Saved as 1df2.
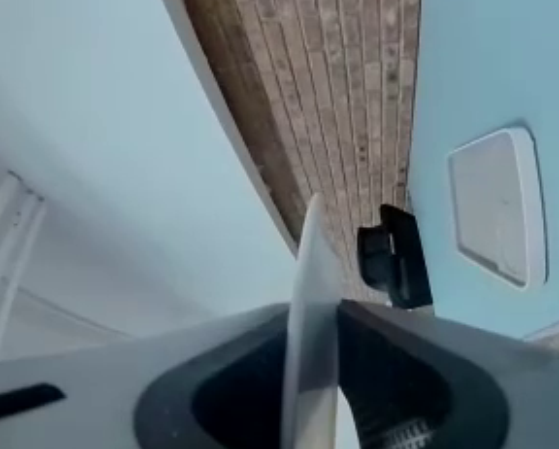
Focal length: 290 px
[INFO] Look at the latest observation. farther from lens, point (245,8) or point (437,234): point (437,234)
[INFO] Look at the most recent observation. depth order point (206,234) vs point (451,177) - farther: point (206,234)
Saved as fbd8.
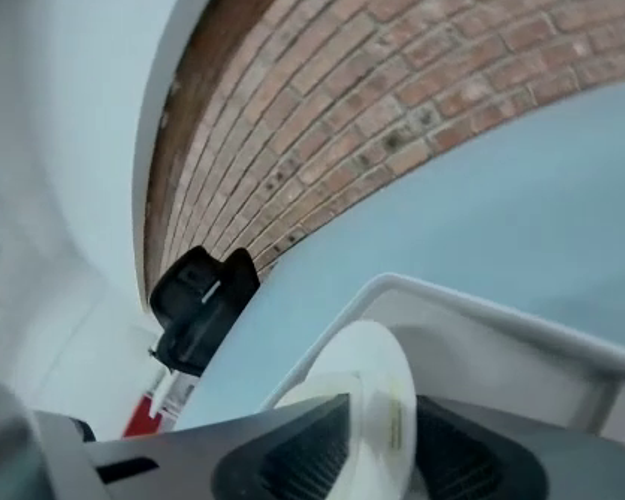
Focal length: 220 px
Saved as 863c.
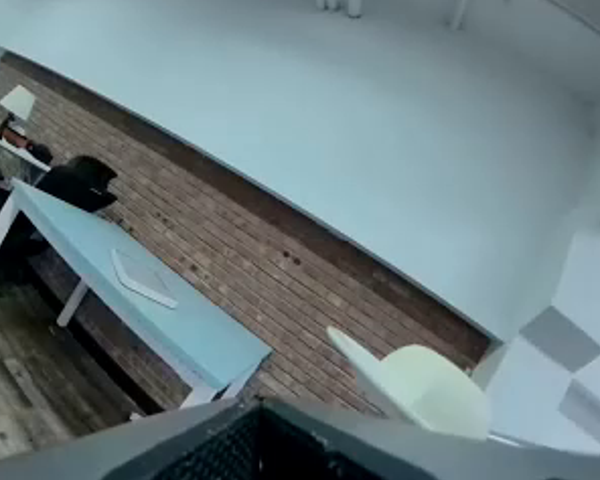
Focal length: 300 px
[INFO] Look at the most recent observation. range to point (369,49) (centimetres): 181
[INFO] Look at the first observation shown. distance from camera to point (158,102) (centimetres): 92
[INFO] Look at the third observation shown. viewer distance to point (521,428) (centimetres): 113
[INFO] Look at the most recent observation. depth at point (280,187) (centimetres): 163
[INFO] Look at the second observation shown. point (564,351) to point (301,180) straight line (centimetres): 73
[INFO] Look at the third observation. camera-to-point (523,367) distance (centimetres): 123
